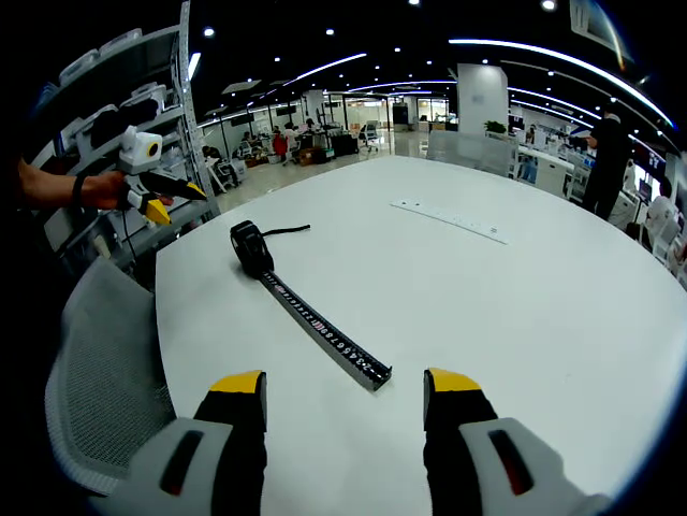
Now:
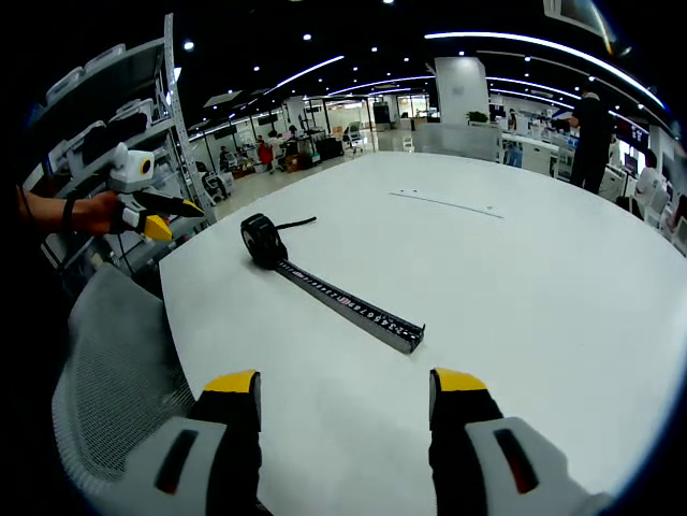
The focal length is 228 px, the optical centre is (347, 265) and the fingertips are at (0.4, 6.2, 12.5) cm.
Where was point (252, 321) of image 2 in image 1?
[231, 332]
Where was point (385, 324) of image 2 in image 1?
[354, 357]
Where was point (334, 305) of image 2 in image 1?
[308, 329]
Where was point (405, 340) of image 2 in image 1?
[370, 379]
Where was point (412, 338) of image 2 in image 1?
[378, 377]
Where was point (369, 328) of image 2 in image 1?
[338, 359]
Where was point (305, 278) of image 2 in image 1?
[285, 295]
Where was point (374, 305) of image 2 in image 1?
[345, 335]
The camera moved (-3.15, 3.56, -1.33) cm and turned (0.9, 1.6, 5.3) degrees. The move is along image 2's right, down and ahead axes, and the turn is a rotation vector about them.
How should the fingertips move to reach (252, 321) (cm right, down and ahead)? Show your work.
Match in image 1: (231, 332)
Lens distortion: too large to triangulate
Depth ≈ 28.2 cm
Right of the camera ≈ -12.8 cm
Down from the camera ≈ 7.6 cm
Offset = (right, down, depth) - fingertips = (-12.8, 7.6, 28.2) - (0.4, 6.2, 12.5) = (-13.2, 1.4, 15.7) cm
Would closing now pinch that exact spot? no
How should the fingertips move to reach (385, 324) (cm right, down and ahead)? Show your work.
Match in image 1: (354, 357)
Lens distortion: too large to triangulate
Depth ≈ 23.3 cm
Right of the camera ≈ 4.1 cm
Down from the camera ≈ 6.2 cm
Offset = (right, down, depth) - fingertips = (4.1, 6.2, 23.3) - (0.4, 6.2, 12.5) = (3.7, 0.0, 10.8) cm
Would closing now pinch that exact spot? no
